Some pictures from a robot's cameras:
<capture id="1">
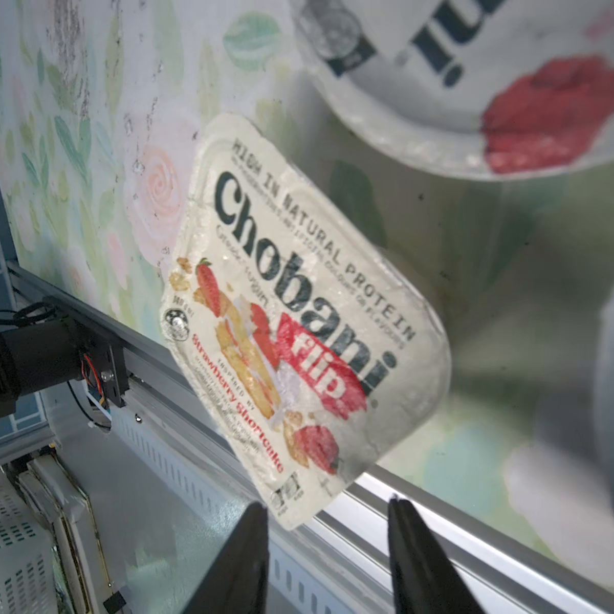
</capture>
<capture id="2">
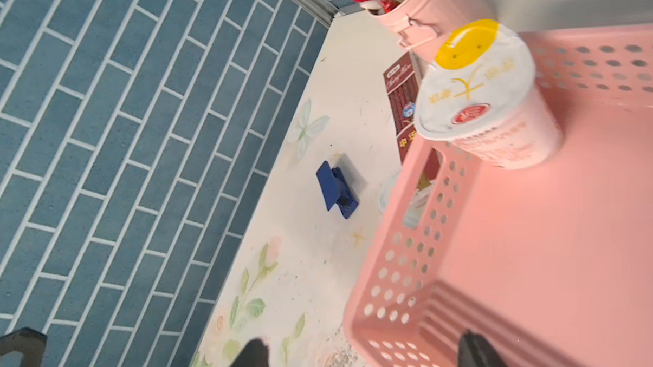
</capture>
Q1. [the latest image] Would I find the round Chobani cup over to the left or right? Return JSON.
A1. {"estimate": "right"}

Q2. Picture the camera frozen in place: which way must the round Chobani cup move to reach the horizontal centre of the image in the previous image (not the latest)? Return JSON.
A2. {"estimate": "left"}

